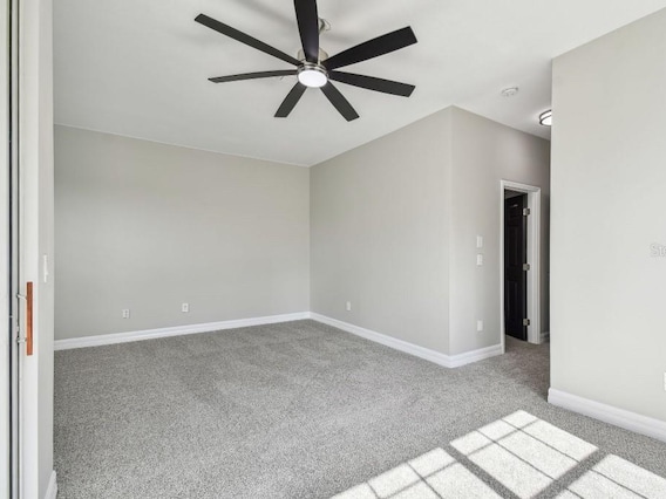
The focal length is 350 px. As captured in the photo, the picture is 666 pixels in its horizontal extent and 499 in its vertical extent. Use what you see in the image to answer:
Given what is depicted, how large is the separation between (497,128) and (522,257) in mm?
1673

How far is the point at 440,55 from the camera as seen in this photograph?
270cm

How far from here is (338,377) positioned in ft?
11.0

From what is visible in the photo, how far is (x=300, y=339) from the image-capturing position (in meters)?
4.76

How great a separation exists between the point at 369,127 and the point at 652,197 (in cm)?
283

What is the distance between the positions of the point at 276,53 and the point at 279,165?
3746 mm

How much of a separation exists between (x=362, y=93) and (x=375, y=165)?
1413 millimetres

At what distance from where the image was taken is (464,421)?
8.09 feet

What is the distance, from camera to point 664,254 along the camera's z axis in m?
2.15

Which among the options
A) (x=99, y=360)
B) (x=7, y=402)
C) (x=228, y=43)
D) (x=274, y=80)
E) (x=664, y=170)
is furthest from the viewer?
(x=99, y=360)

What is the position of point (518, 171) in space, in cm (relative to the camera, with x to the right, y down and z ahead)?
(223, -93, 417)

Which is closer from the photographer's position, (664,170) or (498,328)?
(664,170)

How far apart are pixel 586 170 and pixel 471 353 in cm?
212

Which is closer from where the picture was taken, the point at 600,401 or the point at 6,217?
the point at 6,217

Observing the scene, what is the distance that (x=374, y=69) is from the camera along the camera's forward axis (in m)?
2.94

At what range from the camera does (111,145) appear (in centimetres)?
459

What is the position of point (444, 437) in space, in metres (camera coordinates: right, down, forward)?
(0.72, 1.21, 2.25)

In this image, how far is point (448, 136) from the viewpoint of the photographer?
3.62 metres

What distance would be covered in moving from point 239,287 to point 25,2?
174 inches

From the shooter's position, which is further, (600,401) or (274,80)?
(274,80)

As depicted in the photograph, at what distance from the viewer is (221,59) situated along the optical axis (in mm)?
2805

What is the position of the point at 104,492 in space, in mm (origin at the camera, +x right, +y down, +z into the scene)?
(-1125, 1204, 1793)

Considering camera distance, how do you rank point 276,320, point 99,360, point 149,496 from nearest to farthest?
point 149,496, point 99,360, point 276,320
